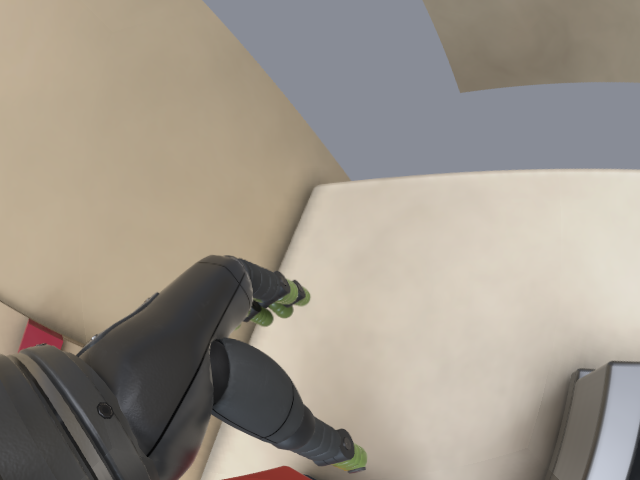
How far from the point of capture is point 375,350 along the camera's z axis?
1.016ft

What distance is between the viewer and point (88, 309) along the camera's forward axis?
25.2cm

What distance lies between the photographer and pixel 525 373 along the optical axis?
0.212m

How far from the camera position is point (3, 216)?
7.02 inches

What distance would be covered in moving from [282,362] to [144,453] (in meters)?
0.332

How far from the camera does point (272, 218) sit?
45.9cm

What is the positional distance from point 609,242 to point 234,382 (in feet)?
1.135

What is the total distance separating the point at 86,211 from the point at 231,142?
0.213m

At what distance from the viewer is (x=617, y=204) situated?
0.722 ft

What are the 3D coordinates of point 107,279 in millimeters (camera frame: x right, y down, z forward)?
(-226, 42, 271)

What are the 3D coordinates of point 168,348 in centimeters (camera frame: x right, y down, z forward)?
(-4.1, 2.9, 7.2)

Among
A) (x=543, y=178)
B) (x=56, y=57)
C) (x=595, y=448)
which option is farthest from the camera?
(x=543, y=178)

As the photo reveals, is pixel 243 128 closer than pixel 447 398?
No

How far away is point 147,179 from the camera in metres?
0.305

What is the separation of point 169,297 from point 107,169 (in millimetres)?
262

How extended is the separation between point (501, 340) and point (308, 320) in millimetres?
230

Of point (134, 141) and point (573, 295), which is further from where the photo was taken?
point (134, 141)

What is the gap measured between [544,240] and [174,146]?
0.428m

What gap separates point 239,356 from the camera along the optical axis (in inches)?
3.60

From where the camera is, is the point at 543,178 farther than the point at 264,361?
Yes

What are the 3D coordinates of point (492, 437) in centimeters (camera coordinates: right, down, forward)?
(15.0, 17.1, 19.9)

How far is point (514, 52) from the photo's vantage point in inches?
52.14

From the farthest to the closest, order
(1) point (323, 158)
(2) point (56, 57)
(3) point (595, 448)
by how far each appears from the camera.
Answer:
(1) point (323, 158), (2) point (56, 57), (3) point (595, 448)
